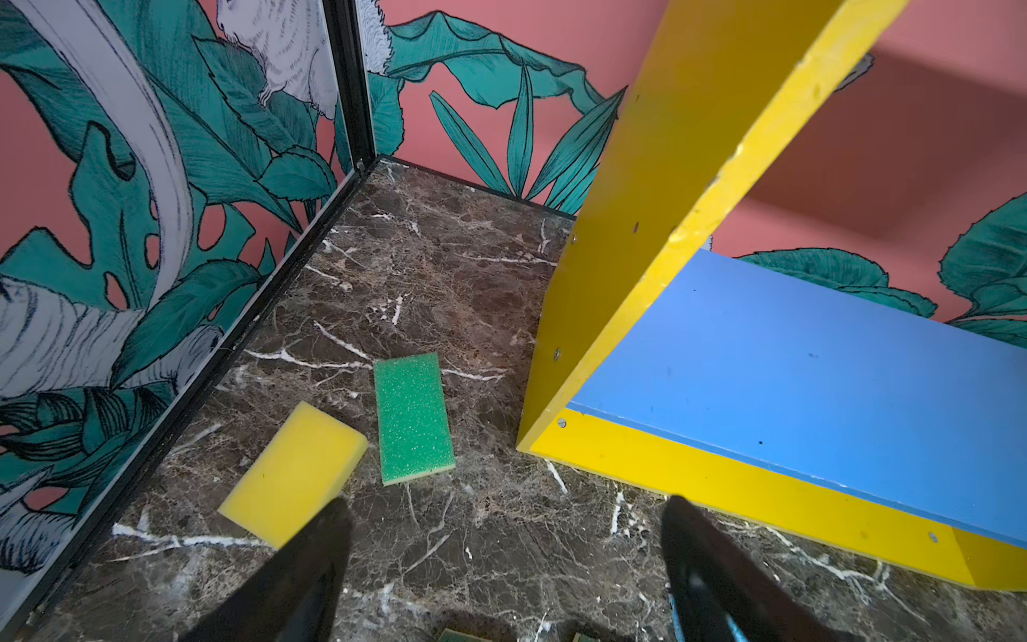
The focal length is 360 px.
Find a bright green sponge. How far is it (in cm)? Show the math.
Location: (412, 417)
Edges: (399, 358), (419, 476)
Apparent span = sqrt((419 - 399)**2 + (476 - 358)**2) = 120 px
True span ~ 11.5 cm
Depth = focal length * true span / apparent span = 360 * 11.5 / 120 = 34.5 cm
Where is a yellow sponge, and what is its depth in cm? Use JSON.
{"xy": [294, 472], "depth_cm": 31.2}
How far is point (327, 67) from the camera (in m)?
0.495
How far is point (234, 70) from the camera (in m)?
0.355
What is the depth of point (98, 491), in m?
0.339
